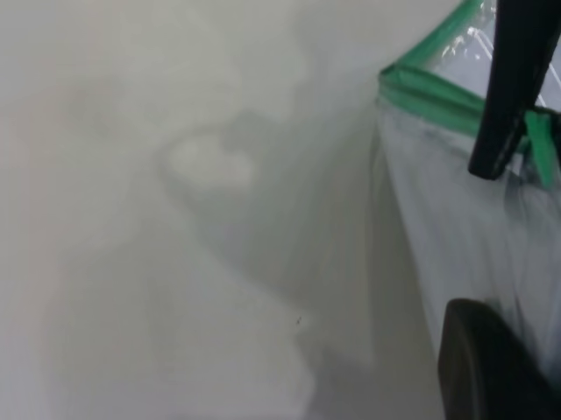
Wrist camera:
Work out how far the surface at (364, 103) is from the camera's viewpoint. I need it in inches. 12.6
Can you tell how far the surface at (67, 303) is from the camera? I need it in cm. 25.5
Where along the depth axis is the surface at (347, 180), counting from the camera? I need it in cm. 29.7
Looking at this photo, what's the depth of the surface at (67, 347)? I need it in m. 0.246
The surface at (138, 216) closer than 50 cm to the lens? yep
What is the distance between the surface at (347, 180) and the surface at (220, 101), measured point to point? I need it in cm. 8.7
